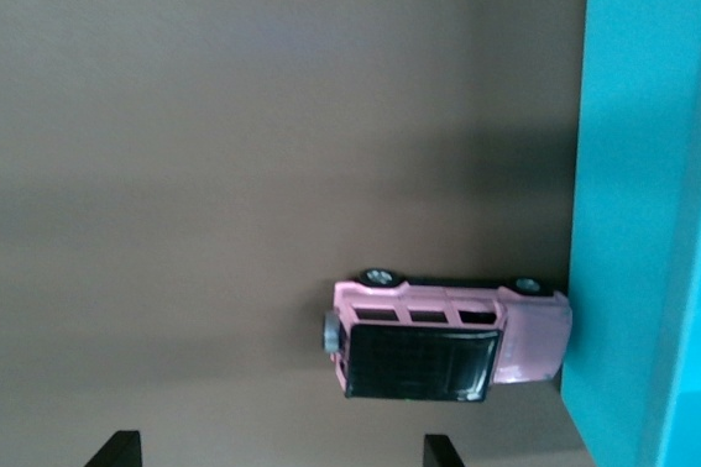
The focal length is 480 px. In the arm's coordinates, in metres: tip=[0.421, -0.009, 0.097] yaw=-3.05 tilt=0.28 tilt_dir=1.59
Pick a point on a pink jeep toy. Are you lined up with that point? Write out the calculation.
Pink jeep toy: pixel (451, 334)
Going straight down, the gripper lands at: (296, 342)
Offset right in the picture ≈ 0.063 m
Offset up in the picture ≈ 0.022 m
Picture right, in the arm's axes = (cos(yaw), sin(yaw)) = (cos(-3.05), sin(-3.05)) = (-0.996, -0.091)
Picture up, in the arm's axes = (-sin(yaw), cos(yaw)) = (0.091, -0.996)
Move = offset right · picture right + offset up · picture up = 0.063 · (-0.996, -0.091) + 0.022 · (0.091, -0.996) = (-0.061, -0.028) m
New position = tip + move = (0.421, -0.009) + (-0.061, -0.028) = (0.360, -0.037) m
Length of the move = √((-0.061)² + (-0.028)²) = 0.067 m
Lined up (within 0.02 m)? 0.067 ≥ 0.02, so no
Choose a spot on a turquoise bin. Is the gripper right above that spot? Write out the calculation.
Turquoise bin: pixel (637, 218)
Going straight down, the gripper lands at: (296, 342)
Offset right in the picture ≈ 0.115 m
Offset up in the picture ≈ 0.073 m
Picture right, in the arm's axes = (cos(yaw), sin(yaw)) = (cos(-3.05), sin(-3.05)) = (-0.996, -0.091)
Picture up, in the arm's axes = (-sin(yaw), cos(yaw)) = (0.091, -0.996)
Move = offset right · picture right + offset up · picture up = 0.115 · (-0.996, -0.091) + 0.073 · (0.091, -0.996) = (-0.108, -0.083) m
New position = tip + move = (0.421, -0.009) + (-0.108, -0.083) = (0.313, -0.092) m
Length of the move = √((-0.108)² + (-0.083)²) = 0.136 m
Lined up (within 0.02 m)? 0.136 ≥ 0.02, so no
